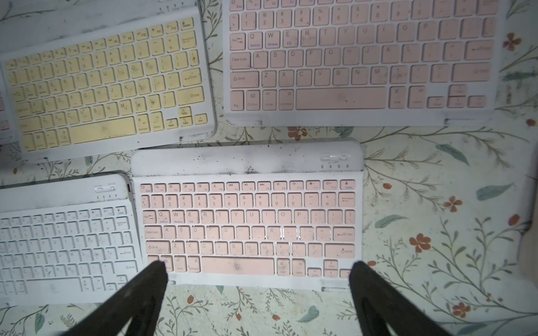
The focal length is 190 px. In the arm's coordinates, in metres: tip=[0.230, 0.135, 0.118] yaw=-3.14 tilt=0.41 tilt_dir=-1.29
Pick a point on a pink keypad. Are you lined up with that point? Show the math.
Pink keypad: at (248, 223)
Where the gripper would land: (274, 208)
Offset right in the image ≈ -0.029 m
Offset up in the image ≈ -0.018 m
Image right, in the arm's axes = (cos(yaw), sin(yaw)) = (cos(-3.14), sin(-3.14)) = (-1.000, -0.002)
Image up, in the arm's axes = (-sin(yaw), cos(yaw)) = (0.002, -1.000)
Move = offset right × image right + offset up × image up = -0.029 × (-1.000, -0.002) + (-0.018) × (0.002, -1.000) = (0.029, 0.018) m
Goal = tip + move = (0.230, 0.135) + (0.029, 0.018) = (0.259, 0.153) m
Length of the move = √(0.029² + 0.018²) = 0.034 m
Lined up (within 0.02 m)? 0.034 ≥ 0.02, so no
